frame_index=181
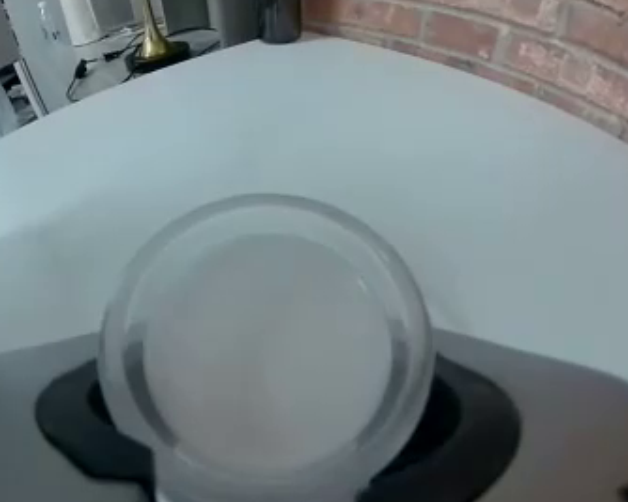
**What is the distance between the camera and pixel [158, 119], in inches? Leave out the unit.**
9.5

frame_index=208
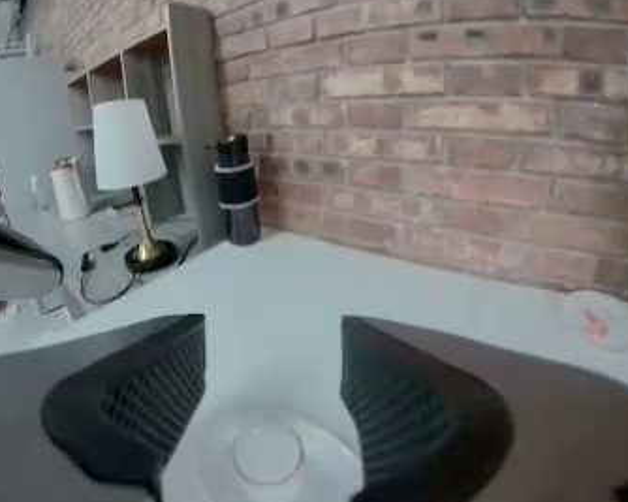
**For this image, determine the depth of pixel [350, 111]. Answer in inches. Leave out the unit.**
19.6

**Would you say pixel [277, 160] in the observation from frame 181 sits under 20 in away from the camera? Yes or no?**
yes

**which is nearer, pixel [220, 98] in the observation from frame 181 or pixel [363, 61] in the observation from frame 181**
pixel [220, 98] in the observation from frame 181

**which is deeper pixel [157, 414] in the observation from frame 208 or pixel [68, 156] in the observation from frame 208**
pixel [68, 156] in the observation from frame 208

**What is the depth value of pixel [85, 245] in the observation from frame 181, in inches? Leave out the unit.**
6.0

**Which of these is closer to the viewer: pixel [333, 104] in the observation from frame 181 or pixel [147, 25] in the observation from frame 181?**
pixel [333, 104] in the observation from frame 181

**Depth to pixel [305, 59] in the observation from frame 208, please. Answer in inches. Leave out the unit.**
19.1

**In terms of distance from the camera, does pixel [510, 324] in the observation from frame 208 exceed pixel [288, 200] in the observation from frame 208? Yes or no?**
no

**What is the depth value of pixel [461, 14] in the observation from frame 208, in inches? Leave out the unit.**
13.0

